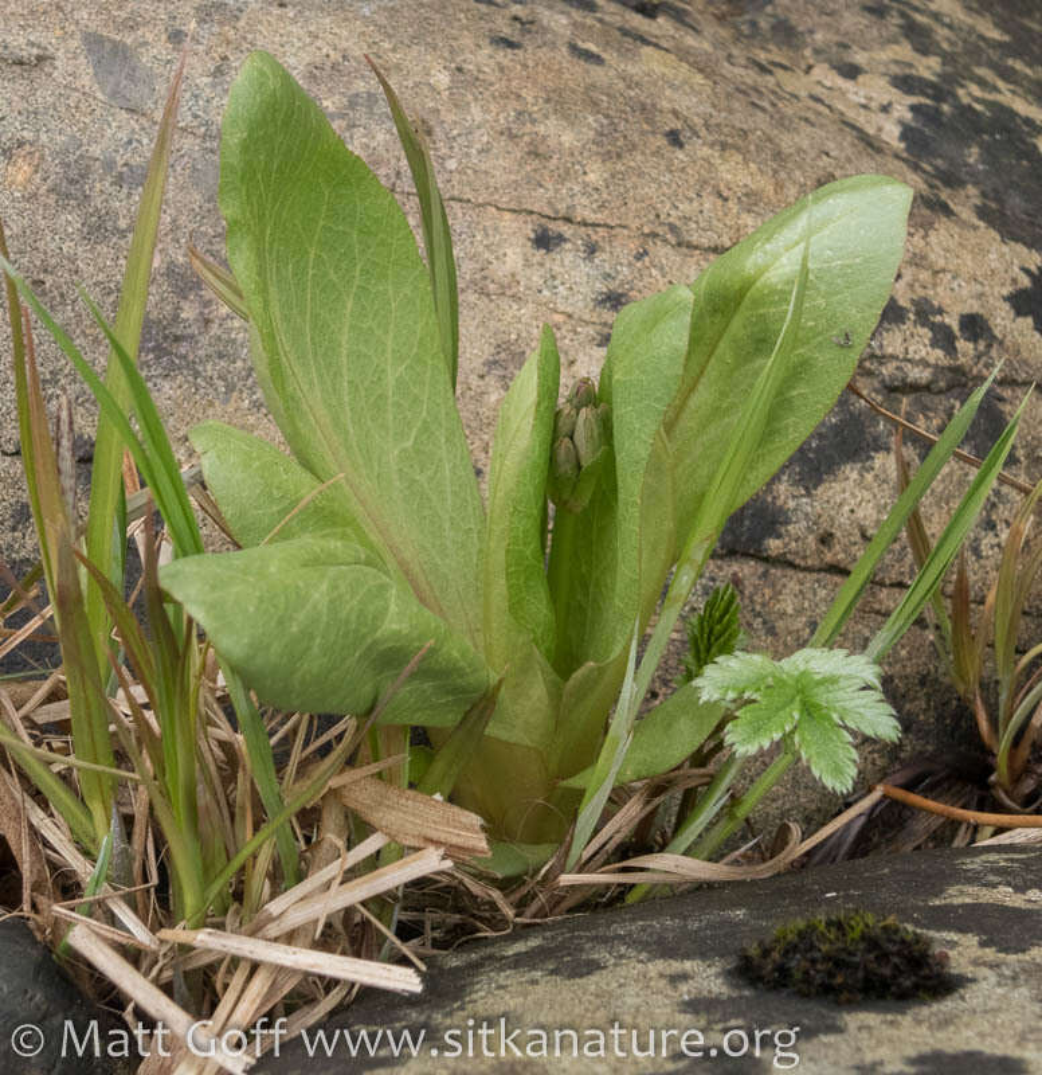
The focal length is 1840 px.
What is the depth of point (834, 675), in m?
0.318
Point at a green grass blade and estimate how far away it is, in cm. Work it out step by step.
Position in the image: (114, 370)
Edge pixels: (98, 648), (183, 55)
Apparent size = sqrt((183 - 98)^2 + (648 - 55)^2) = 599 px
True size: about 10.5 cm
Depth = focal length * true size / apparent size = 1840 * 10.5 / 599 = 32.3 cm
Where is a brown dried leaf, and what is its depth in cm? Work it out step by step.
Position in the image: (416, 819)
Edge pixels: (339, 789), (488, 845)
Apparent size = sqrt((488 - 339)^2 + (845 - 789)^2) = 159 px
True size: about 2.8 cm
Depth = focal length * true size / apparent size = 1840 * 2.8 / 159 = 32.4 cm
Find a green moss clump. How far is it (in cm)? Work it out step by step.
Position in the image: (849, 960)
Edge pixels: (741, 954), (945, 965)
Apparent size = sqrt((945 - 741)^2 + (965 - 954)^2) = 204 px
True size: about 3.3 cm
Depth = focal length * true size / apparent size = 1840 * 3.3 / 204 = 29.8 cm
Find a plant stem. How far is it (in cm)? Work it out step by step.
Position in the image: (744, 804)
Edge pixels: (696, 857), (795, 749)
Apparent size = sqrt((795 - 696)^2 + (857 - 749)^2) = 147 px
True size: about 2.9 cm
Depth = focal length * true size / apparent size = 1840 * 2.9 / 147 = 36.3 cm
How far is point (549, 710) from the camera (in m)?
0.356
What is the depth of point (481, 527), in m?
0.364
